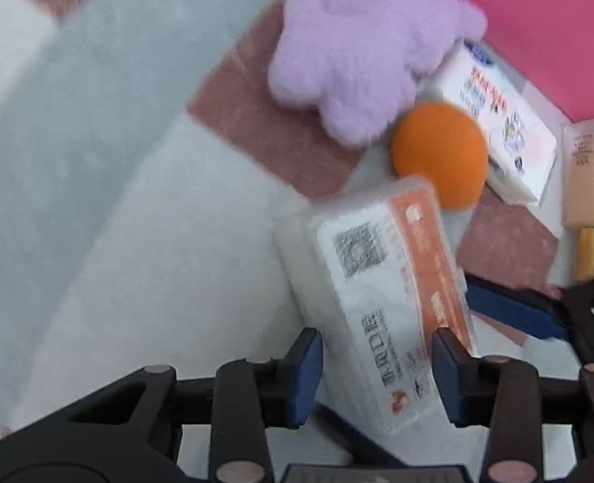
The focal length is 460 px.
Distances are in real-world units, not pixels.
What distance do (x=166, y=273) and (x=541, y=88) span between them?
0.228 metres

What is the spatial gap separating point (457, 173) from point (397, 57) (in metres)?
0.051

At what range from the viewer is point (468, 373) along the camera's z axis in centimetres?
10.3

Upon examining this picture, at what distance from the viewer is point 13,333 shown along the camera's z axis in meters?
0.139

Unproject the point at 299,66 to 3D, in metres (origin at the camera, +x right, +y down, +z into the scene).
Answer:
(0.000, -0.060, 0.152)

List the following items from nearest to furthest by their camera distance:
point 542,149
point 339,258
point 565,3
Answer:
point 339,258 → point 565,3 → point 542,149

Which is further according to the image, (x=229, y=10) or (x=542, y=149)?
(x=542, y=149)

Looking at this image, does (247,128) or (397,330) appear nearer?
(397,330)

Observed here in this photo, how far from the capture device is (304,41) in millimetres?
151

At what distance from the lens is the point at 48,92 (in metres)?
0.147

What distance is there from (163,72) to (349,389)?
0.442 feet

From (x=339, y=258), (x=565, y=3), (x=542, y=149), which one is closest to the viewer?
(x=339, y=258)

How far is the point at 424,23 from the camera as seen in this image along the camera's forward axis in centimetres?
16.9

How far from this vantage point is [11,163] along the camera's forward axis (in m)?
0.141

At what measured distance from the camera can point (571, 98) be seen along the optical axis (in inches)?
9.01

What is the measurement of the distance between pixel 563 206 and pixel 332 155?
0.493 ft

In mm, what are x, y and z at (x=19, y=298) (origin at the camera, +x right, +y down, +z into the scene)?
(-98, 20, 141)

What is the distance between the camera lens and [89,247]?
0.151 m

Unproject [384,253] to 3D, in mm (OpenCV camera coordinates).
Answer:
(29, 4, 150)

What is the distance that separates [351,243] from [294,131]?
59 mm

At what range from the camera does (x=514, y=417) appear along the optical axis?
7.2 centimetres

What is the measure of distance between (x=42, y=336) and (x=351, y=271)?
11.0cm
